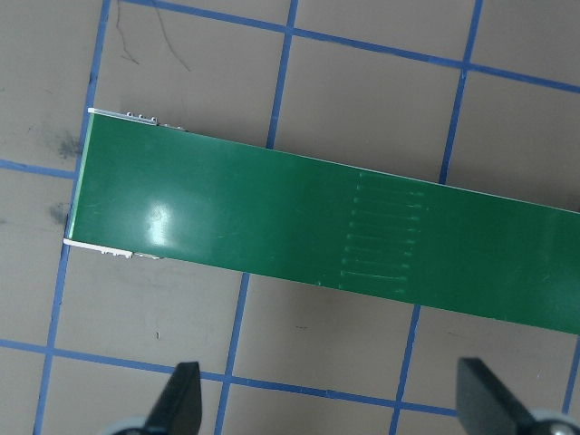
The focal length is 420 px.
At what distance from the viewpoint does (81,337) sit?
1.843ft

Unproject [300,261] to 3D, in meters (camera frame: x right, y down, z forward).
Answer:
(0.006, 0.056, 0.502)

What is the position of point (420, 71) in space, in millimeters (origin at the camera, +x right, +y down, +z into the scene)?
(171, -197, 573)

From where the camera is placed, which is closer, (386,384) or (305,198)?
(305,198)

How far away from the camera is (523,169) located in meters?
0.585

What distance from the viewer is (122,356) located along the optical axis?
0.566 metres

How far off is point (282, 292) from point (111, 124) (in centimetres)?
30.0

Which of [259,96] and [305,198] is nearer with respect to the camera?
[305,198]

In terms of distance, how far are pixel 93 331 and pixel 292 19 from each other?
49.6 cm

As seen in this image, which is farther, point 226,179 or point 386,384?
point 386,384

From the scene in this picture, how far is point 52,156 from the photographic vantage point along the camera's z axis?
0.552m

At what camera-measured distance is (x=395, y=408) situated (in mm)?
587

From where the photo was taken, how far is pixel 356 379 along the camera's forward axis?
1.913 feet

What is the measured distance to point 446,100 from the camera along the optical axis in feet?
1.889

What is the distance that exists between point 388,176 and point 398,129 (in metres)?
0.105

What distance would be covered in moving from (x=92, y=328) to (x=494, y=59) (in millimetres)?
659

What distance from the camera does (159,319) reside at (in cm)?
56.6

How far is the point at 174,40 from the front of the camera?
55.4cm

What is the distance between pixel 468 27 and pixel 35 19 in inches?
22.73

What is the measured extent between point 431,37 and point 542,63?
0.528 ft

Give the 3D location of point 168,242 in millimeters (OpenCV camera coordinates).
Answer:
(-150, 32, 494)
